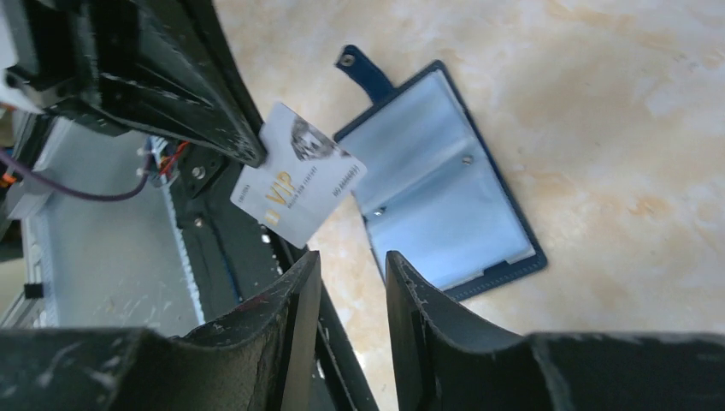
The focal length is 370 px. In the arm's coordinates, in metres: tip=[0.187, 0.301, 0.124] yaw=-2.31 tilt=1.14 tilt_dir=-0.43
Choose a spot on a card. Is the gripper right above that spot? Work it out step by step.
Card: at (291, 192)
Spot straight below the gripper: (444, 264)
Gap right in the image ≈ -0.055 m
Gap up in the image ≈ 0.038 m
Image right, in the arm's axes = (cos(yaw), sin(yaw)) = (cos(-2.31), sin(-2.31)) = (-0.674, -0.739)
Image up, in the arm's axes = (-sin(yaw), cos(yaw)) = (0.739, -0.674)
Move = gap right · image right + gap up · image up = -0.055 · (-0.674, -0.739) + 0.038 · (0.739, -0.674) = (0.065, 0.015) m
New position = tip + move = (0.187, 0.301) + (0.065, 0.015) = (0.252, 0.316) m
Length of the move = √(0.065² + 0.015²) = 0.067 m
Lined up (within 0.02 m)? 0.067 ≥ 0.02, so no
